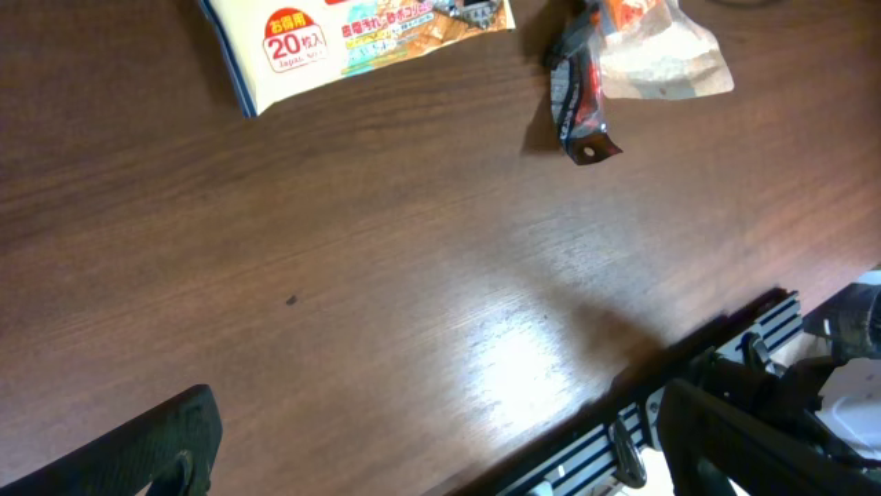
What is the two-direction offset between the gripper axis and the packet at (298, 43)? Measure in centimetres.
It's 9.1 centimetres left and 6.5 centimetres up in the gripper's frame.

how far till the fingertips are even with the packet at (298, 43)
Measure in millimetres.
Looks like 242 millimetres.

